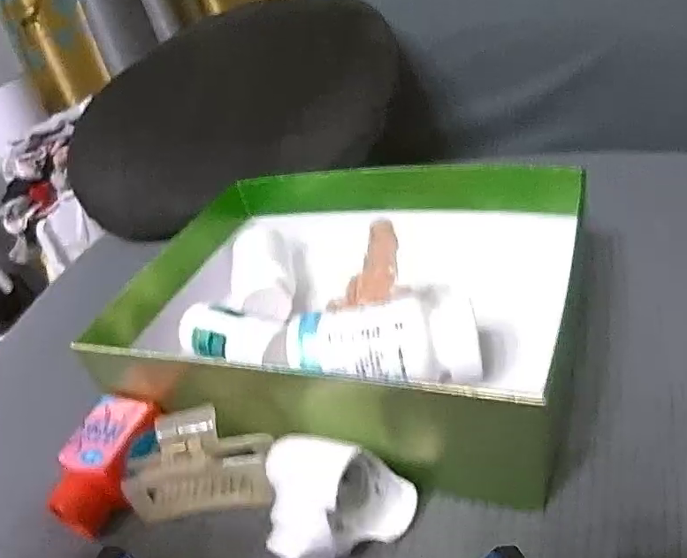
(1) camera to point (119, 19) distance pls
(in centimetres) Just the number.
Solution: 98.9
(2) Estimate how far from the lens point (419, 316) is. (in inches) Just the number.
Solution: 10.4
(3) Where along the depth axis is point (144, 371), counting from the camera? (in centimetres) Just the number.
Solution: 27.6
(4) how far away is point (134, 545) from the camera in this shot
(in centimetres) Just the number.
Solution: 24.3
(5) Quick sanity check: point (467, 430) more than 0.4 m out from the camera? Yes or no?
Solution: no
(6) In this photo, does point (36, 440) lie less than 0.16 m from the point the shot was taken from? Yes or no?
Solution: no
